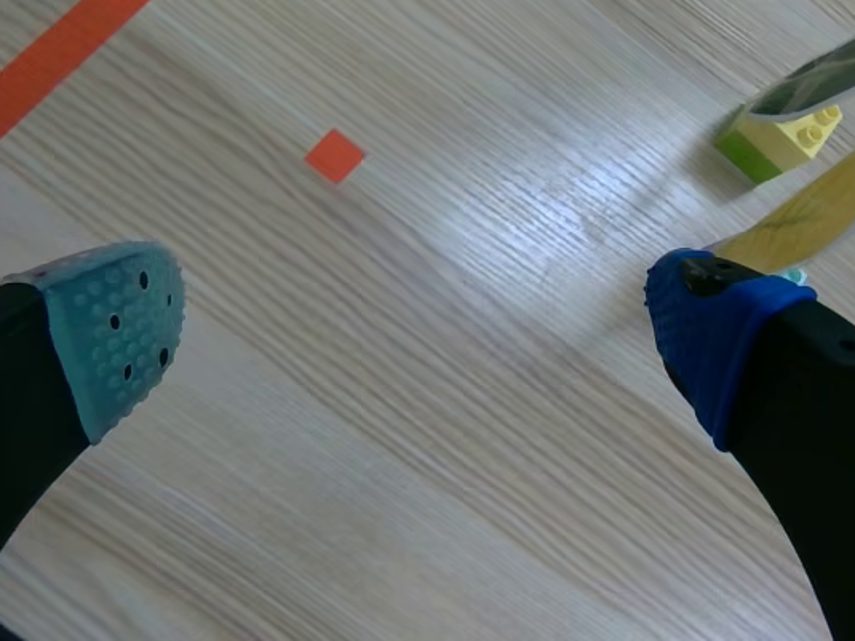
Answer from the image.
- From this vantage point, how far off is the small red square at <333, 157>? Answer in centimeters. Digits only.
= 28.5
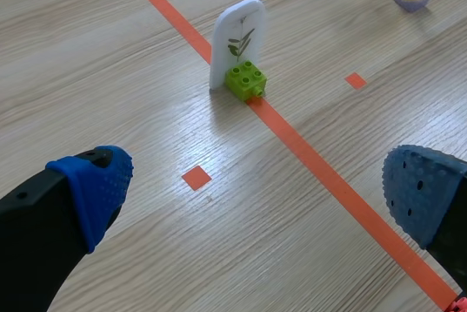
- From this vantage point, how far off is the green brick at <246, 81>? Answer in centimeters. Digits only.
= 35.4
